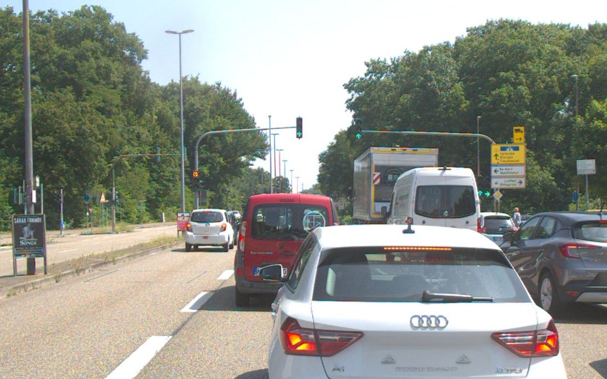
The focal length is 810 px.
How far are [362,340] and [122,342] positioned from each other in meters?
5.72

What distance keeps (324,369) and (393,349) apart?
0.38 m

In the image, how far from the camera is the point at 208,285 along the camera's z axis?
16.8 meters

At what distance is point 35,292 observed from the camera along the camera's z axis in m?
15.1

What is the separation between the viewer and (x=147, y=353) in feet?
28.6

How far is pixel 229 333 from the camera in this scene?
33.4 feet

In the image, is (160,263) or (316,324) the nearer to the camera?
(316,324)

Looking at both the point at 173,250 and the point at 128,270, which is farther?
the point at 173,250

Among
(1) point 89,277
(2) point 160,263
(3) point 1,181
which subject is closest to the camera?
(1) point 89,277

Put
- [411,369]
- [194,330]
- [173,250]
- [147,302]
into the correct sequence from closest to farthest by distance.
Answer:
[411,369] → [194,330] → [147,302] → [173,250]

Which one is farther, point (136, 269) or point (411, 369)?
point (136, 269)

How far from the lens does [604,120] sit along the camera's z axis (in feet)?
156

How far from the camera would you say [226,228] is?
29.8 meters

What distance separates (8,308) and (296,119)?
116 feet

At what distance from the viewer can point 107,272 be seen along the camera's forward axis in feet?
65.3

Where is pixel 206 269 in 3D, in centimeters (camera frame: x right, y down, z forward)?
(-247, 197, 2092)

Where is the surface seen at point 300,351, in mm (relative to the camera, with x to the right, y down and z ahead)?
(-17, 830, 4359)

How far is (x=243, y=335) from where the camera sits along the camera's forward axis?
33.1ft

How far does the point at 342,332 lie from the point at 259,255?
8377mm

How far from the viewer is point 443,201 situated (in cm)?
2100

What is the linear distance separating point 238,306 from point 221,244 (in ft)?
56.7

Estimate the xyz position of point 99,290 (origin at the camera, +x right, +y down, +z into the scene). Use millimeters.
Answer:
(-3888, 1831, 15565)

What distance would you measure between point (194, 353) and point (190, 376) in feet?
3.82
